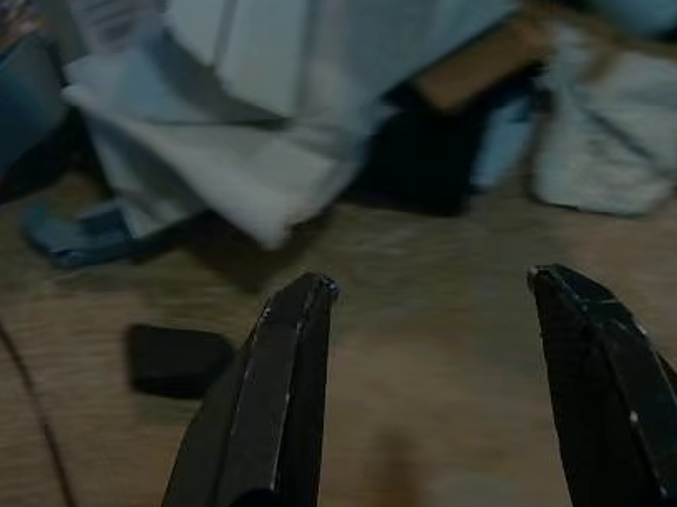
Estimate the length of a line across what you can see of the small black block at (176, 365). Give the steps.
True span ≈ 2.1 cm
Opposite edges: (172, 398), (181, 328)
Apparent span = √((181 − 172)² + (398 − 328)²) = 71 px
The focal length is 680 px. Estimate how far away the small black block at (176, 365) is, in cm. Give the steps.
Depth = focal length × true span ÷ apparent span = 680 × 2.1 ÷ 71 = 20.1 cm
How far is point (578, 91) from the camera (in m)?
0.249
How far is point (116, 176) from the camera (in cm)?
23.5
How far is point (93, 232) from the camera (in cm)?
23.9
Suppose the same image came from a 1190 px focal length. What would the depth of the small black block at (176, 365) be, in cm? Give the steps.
Depth = focal length × true span ÷ apparent span = 1190 × 2.1 ÷ 71 = 35.2 cm
